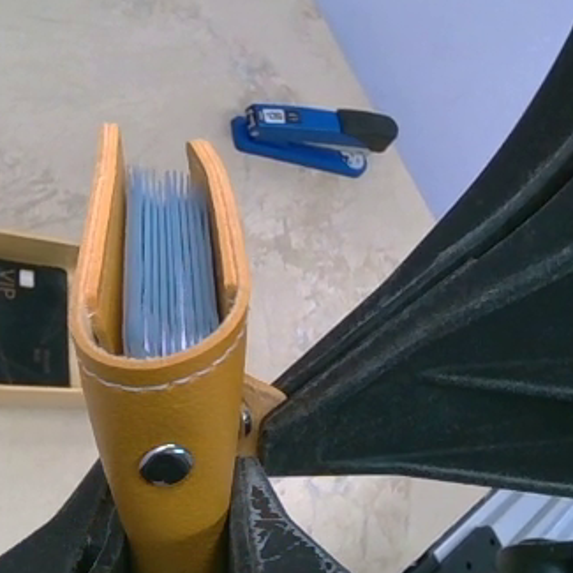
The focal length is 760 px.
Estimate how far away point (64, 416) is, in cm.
49.1
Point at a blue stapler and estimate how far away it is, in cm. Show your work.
Position in the image: (323, 140)
Opposite edges: (234, 119), (384, 149)
Apparent size = √((384 - 234)² + (149 - 119)²) = 153 px
Real size ≈ 14.4 cm
Depth = focal length × real size / apparent size = 760 × 14.4 / 153 = 71.5 cm
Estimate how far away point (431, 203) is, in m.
0.793
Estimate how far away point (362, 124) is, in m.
0.676
